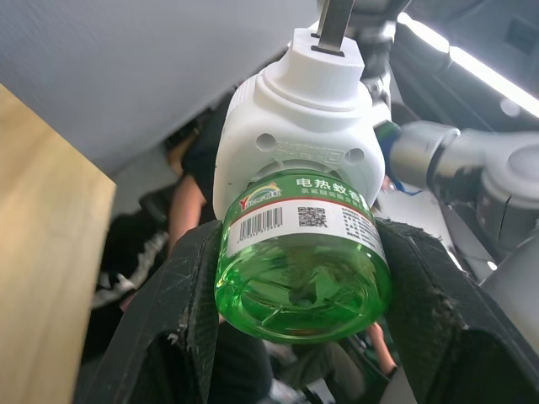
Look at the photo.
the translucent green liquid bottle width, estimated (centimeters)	4
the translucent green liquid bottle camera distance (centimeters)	7
